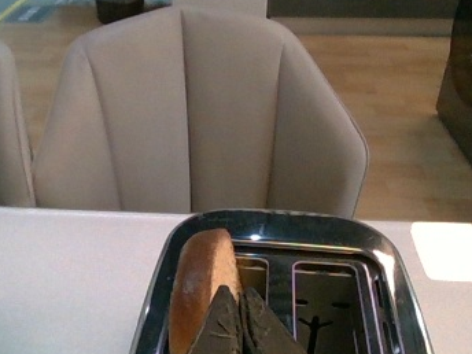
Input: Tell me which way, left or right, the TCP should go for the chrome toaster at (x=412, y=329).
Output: right
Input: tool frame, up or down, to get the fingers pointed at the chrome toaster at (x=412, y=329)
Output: down
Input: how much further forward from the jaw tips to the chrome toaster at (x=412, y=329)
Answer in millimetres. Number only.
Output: 137
